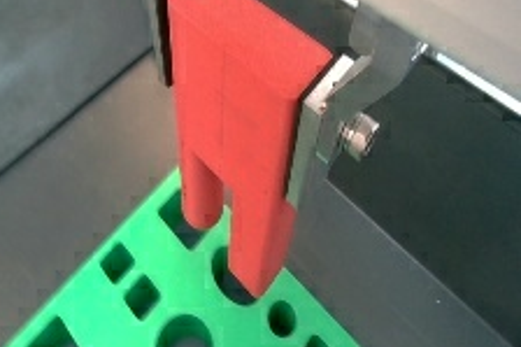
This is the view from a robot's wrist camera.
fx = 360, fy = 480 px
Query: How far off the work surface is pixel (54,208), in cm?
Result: approx. 0.0 cm
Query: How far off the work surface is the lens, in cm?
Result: approx. 36.9 cm
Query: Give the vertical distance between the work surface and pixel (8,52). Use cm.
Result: approx. 6.8 cm
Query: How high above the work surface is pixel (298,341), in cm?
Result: approx. 4.8 cm
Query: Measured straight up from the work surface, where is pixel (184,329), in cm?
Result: approx. 2.0 cm
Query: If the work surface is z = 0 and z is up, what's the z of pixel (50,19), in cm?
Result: approx. 7.0 cm
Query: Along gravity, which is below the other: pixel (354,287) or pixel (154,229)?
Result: pixel (354,287)
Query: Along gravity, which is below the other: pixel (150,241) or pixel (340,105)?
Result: pixel (150,241)
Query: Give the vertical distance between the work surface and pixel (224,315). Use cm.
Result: approx. 4.8 cm
